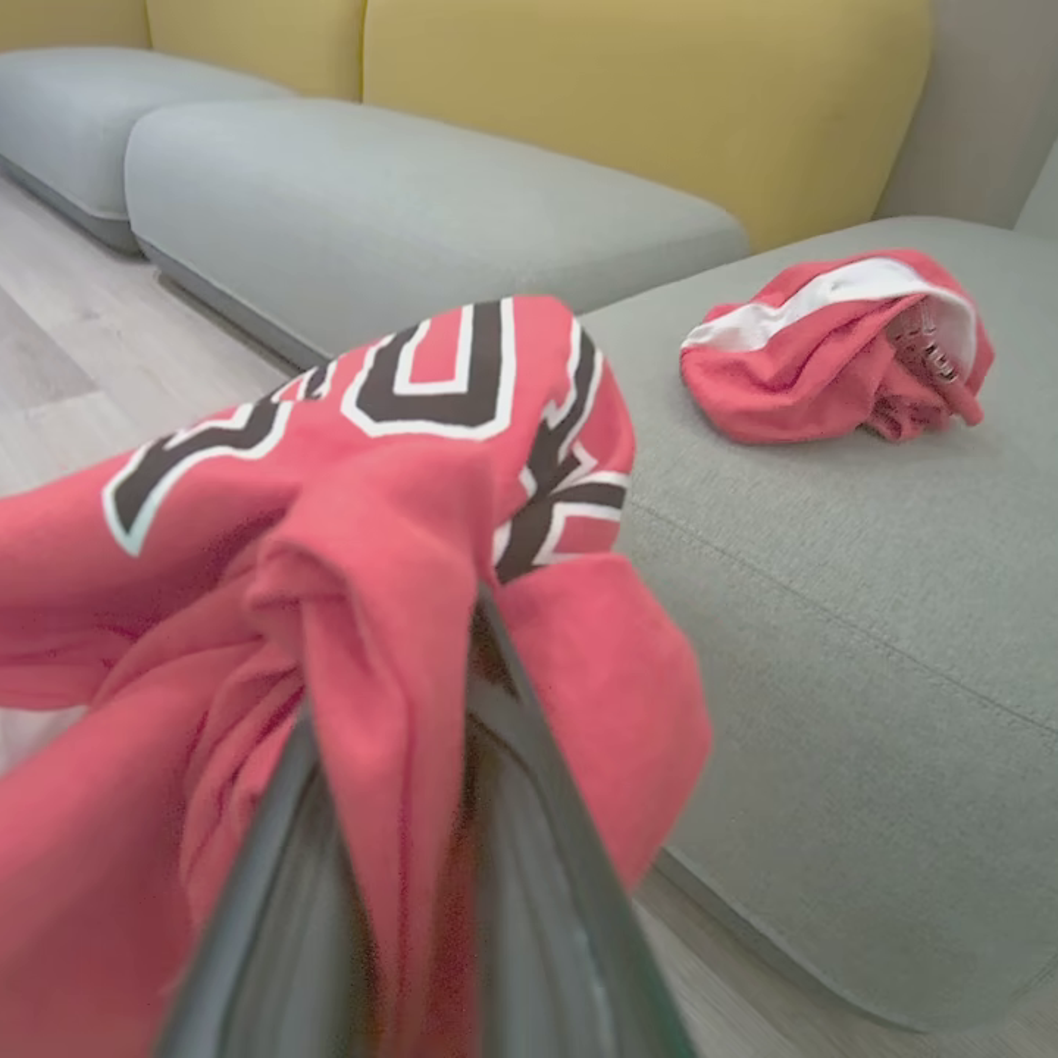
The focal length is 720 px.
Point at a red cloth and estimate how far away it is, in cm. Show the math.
Location: (851, 350)
Endpoints: (822, 261), (847, 433)
Size in pixels = sqrt((847 - 822)^2 + (433 - 261)^2) = 174 px
Real size: about 11.1 cm
Distance from the camera = focal length * real size / size in pixels = 720 * 11.1 / 174 = 45.9 cm
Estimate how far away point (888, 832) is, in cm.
37.8
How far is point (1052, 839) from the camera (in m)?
0.340
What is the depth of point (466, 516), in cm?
8.7
